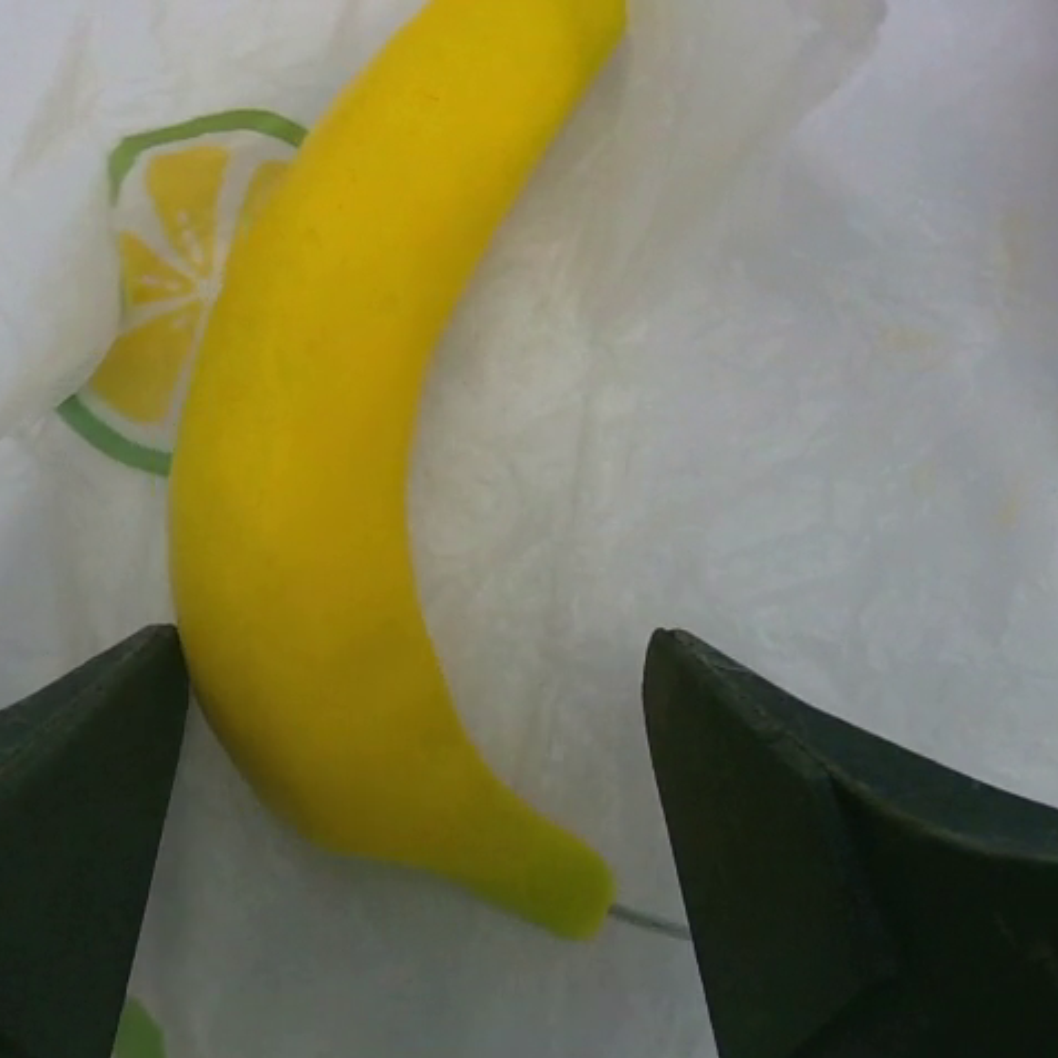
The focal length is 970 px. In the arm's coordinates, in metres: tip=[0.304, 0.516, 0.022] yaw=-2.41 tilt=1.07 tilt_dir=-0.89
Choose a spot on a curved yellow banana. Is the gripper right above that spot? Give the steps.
Curved yellow banana: at (318, 677)
Spot straight below the gripper: (412, 649)
Error right in the picture ~ -0.015 m
Error up in the picture ~ -0.004 m
Picture right, in the arm's axes = (cos(yaw), sin(yaw)) = (cos(-2.41), sin(-2.41)) = (-0.744, -0.668)
Picture up, in the arm's axes = (-sin(yaw), cos(yaw)) = (0.668, -0.744)
Move = error right * picture right + error up * picture up = -0.015 * (-0.744, -0.668) + (-0.004) * (0.668, -0.744) = (0.008, 0.013) m
Goal = tip + move = (0.304, 0.516) + (0.008, 0.013) = (0.312, 0.529) m
Distance to move = sqrt(0.008**2 + 0.013**2) = 0.015 m
Lined up (within 0.02 m)? 0.015 < 0.02, so yes
